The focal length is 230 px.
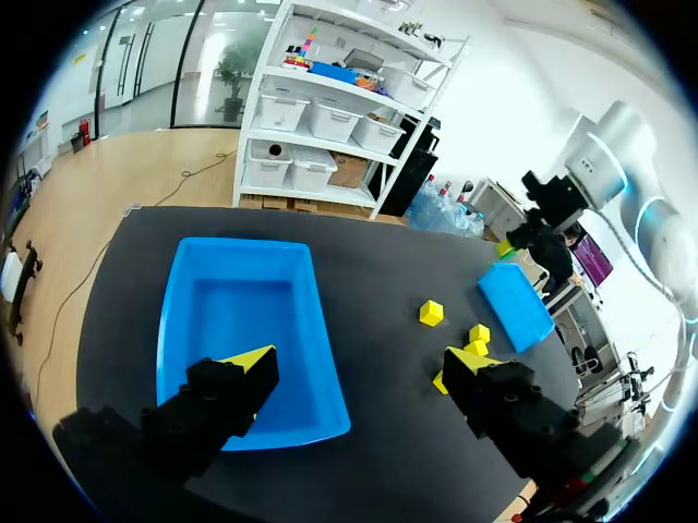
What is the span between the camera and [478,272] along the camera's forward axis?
0.588m

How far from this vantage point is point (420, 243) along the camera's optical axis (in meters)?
0.553

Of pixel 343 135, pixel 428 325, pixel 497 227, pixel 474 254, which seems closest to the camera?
pixel 428 325

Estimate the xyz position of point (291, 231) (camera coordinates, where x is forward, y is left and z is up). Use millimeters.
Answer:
(402, 124, 64)

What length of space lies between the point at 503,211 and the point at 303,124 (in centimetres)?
262.9

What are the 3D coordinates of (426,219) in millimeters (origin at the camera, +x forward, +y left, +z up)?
(1942, -594, 416)

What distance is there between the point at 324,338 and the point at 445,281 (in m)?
0.354

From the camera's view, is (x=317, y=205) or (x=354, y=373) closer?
(x=354, y=373)

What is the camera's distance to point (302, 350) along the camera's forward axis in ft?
0.868

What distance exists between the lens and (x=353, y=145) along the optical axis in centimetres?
139.1

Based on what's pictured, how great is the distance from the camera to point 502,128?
6.502ft

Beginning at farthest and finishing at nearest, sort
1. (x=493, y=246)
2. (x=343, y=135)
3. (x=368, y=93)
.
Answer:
(x=343, y=135)
(x=368, y=93)
(x=493, y=246)

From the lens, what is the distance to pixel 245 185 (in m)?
1.355

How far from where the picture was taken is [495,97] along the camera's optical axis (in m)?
1.672

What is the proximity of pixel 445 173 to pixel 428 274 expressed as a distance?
7.626 ft

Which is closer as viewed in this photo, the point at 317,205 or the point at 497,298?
the point at 497,298

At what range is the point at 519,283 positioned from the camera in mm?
559

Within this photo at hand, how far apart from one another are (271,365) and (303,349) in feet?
0.551

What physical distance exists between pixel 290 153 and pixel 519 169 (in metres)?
3.049

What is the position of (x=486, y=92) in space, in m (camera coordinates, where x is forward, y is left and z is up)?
(1.622, -1.352, 1.857)

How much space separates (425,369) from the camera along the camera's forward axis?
32.0 cm

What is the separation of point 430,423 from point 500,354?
0.818 feet

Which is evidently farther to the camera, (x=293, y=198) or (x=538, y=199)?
(x=293, y=198)
